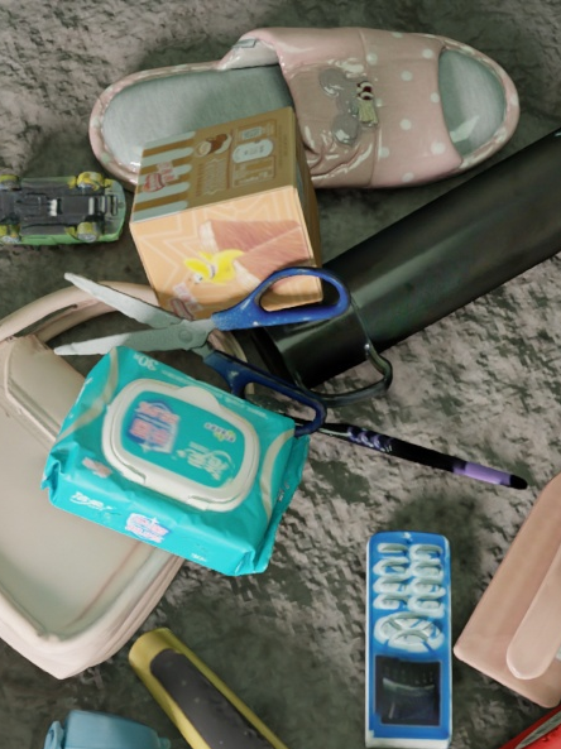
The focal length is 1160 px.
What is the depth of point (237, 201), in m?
0.640
